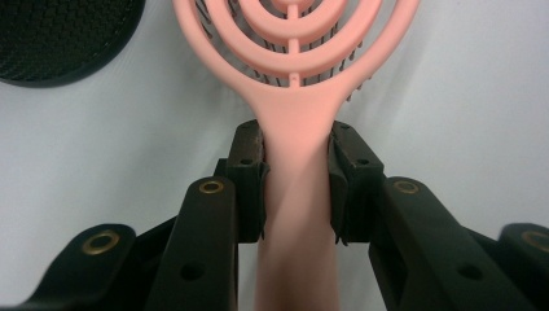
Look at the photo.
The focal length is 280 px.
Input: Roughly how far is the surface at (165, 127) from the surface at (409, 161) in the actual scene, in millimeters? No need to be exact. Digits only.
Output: 97
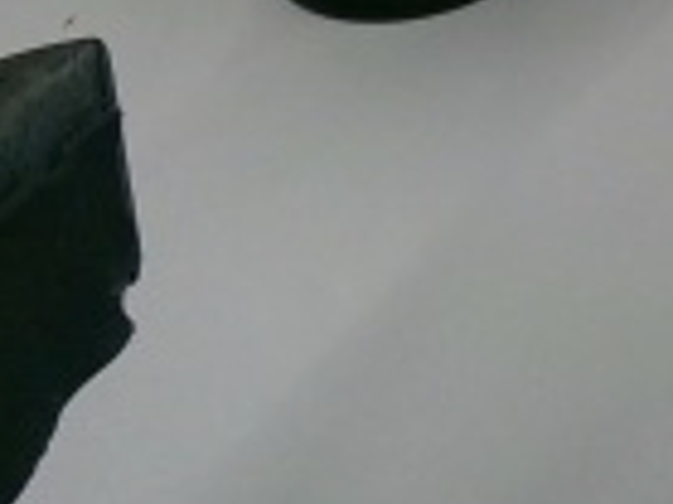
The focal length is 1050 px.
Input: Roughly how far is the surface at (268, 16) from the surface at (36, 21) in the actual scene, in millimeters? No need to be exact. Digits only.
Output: 71
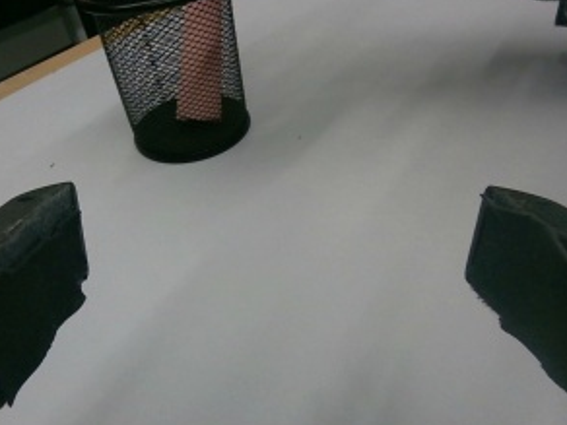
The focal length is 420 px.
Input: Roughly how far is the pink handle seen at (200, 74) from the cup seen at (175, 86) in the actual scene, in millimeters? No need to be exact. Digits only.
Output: 16
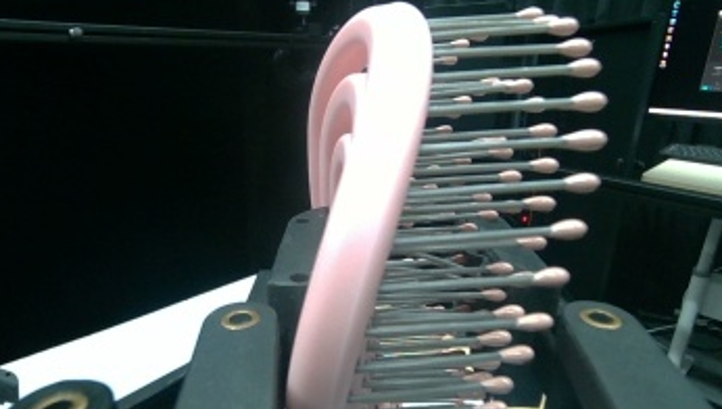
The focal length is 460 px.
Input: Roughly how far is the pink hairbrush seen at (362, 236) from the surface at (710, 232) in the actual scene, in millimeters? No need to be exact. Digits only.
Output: 1620
